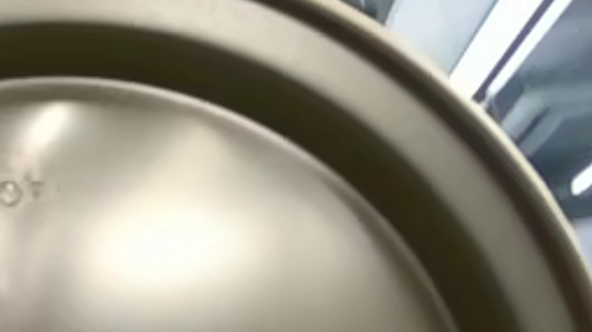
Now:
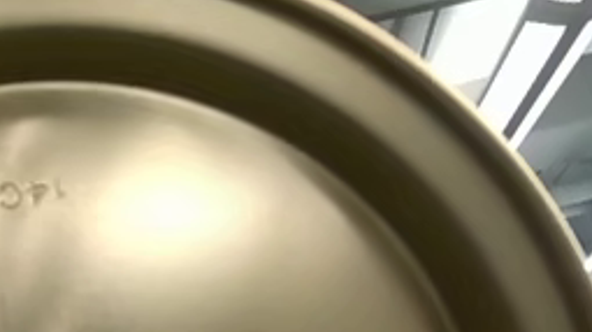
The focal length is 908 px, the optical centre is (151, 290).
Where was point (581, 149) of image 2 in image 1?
out of view
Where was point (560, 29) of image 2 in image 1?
out of view
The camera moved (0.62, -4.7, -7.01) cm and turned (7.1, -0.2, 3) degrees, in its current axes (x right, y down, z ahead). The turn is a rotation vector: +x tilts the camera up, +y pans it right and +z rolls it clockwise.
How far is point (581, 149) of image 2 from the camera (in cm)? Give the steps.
In image 1: out of view, so can't triangulate
Depth ≈ 419.0 cm
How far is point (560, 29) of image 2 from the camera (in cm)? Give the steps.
In image 1: out of view, so can't triangulate
Depth ≈ 208.7 cm
